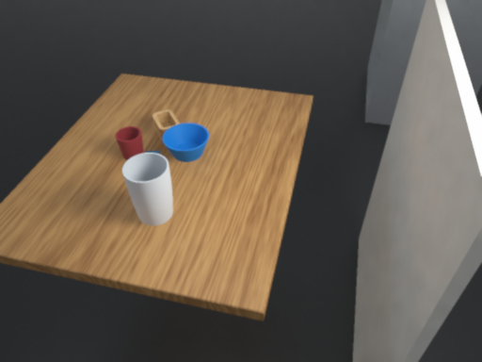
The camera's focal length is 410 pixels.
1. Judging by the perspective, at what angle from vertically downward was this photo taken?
47 degrees
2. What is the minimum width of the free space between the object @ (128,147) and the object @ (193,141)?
49 millimeters
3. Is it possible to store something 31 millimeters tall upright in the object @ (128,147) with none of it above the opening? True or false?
true
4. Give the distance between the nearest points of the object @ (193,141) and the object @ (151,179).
112 millimeters
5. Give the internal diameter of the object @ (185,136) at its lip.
104 millimeters
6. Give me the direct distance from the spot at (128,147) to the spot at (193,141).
164 millimeters
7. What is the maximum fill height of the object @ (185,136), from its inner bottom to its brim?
45 millimeters
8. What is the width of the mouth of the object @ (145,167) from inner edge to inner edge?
82 millimeters
